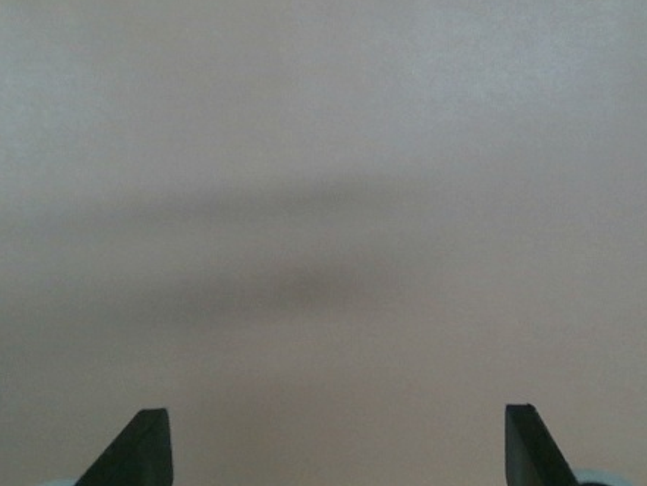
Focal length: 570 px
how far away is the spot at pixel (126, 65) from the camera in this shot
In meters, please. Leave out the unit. 0.599
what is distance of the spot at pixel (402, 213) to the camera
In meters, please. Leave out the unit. 0.593
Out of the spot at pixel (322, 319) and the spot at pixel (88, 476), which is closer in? spot at pixel (88, 476)
